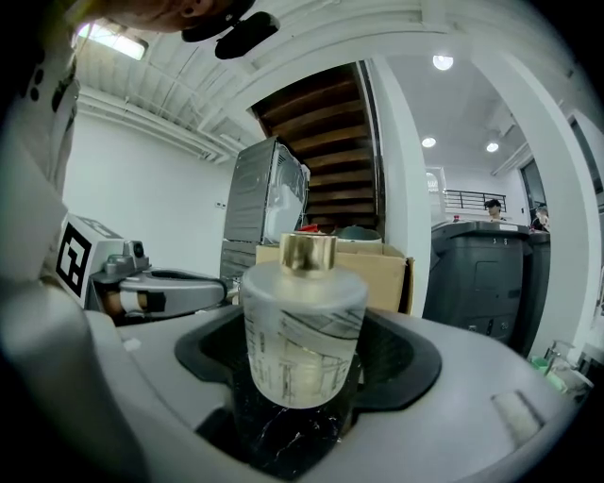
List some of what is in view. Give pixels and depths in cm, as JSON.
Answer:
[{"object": "bottle", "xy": [302, 325], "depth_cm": 4.8}]

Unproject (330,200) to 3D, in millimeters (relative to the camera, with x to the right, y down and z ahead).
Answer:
(410, -593, 2173)

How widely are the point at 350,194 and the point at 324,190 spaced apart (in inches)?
17.03

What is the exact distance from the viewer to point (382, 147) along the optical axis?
5.296 feet

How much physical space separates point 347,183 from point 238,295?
1.883 meters

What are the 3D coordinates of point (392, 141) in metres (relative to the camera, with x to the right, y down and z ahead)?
(0.566, -0.630, 0.730)

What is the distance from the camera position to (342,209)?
7.404ft

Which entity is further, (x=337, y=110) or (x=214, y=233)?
(x=214, y=233)

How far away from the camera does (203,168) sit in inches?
81.84

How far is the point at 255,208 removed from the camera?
95.9 cm

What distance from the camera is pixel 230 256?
1.045 m

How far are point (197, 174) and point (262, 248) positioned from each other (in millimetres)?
2538

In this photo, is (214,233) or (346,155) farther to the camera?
(214,233)

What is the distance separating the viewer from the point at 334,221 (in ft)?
8.248

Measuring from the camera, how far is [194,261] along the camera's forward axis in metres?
2.118

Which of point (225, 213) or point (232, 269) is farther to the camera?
point (225, 213)

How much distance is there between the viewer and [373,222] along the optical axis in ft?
7.250

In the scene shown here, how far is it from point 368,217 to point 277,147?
1.828 metres
